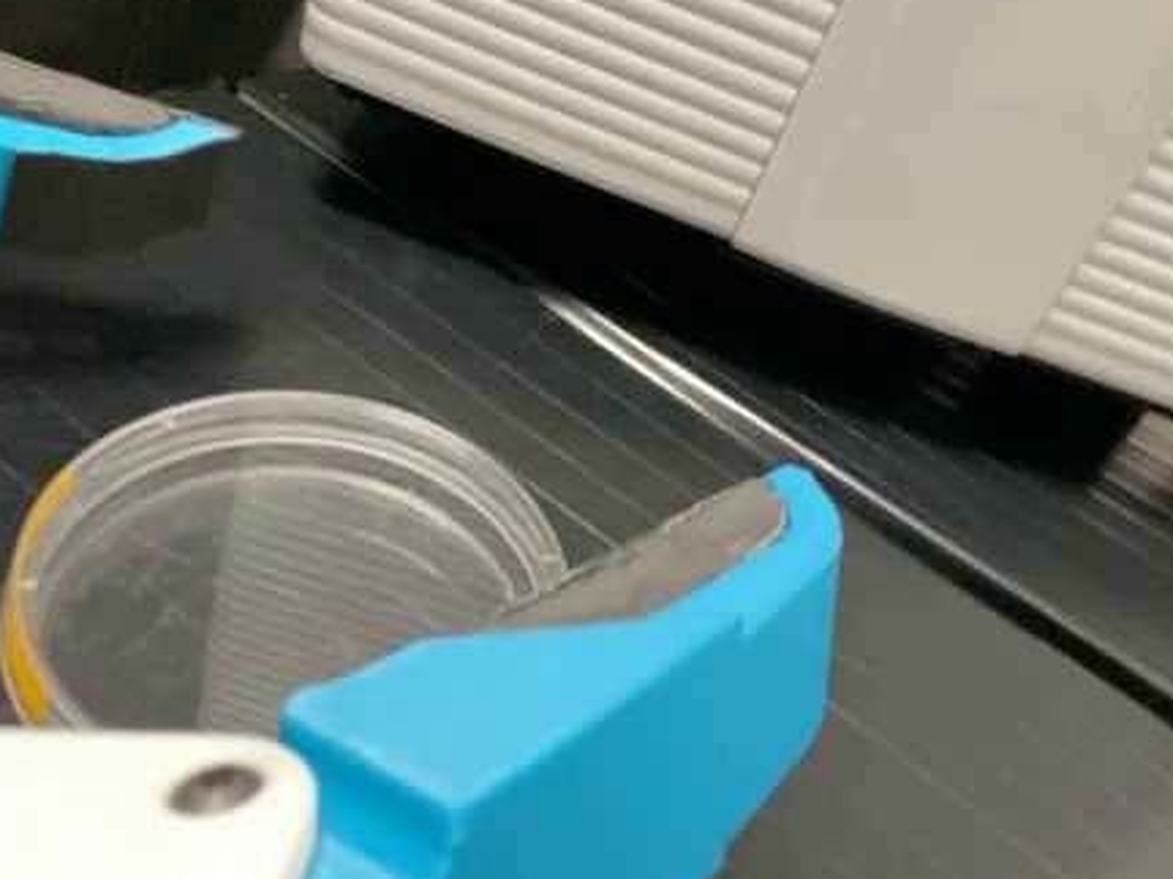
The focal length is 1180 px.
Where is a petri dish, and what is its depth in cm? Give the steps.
Position in the image: (249, 542)
Edge pixels: (3, 678), (470, 442)
Apparent span = sqrt((470 - 3)**2 + (678 - 442)**2) = 523 px
True span ~ 10.5 cm
Depth = focal length * true span / apparent span = 1180 * 10.5 / 523 = 23.7 cm
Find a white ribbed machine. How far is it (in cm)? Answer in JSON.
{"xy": [1089, 31], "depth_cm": 27.7}
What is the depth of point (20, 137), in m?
0.228
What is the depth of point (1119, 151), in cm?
29.1
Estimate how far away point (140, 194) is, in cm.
24.6
